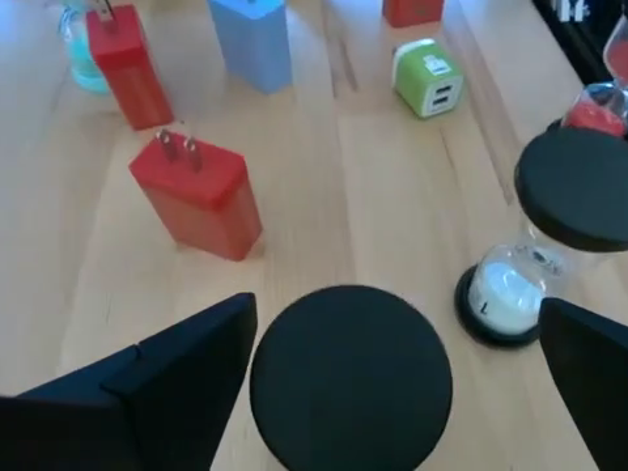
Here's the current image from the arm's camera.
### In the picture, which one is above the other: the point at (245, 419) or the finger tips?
The finger tips.

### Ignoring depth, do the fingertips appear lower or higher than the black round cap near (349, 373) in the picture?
Higher.

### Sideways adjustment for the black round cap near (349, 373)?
1.1 centimeters left.

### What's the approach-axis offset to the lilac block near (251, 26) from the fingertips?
18.9 centimeters.

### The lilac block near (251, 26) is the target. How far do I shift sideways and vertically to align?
7.4 centimeters left / 9.0 centimeters up.

